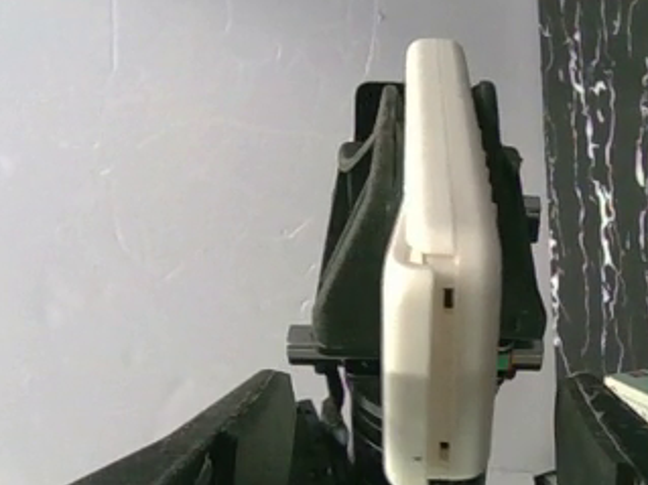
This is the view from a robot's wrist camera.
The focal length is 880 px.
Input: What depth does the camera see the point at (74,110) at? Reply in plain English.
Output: Around 67 cm.
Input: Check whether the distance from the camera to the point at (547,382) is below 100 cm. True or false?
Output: True
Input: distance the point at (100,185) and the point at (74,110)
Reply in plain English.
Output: I'd say 6 cm.
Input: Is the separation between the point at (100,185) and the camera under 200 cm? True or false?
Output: True
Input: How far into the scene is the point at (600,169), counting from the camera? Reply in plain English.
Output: The depth is 63 cm.
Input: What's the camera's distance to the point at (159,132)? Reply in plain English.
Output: Around 68 cm.
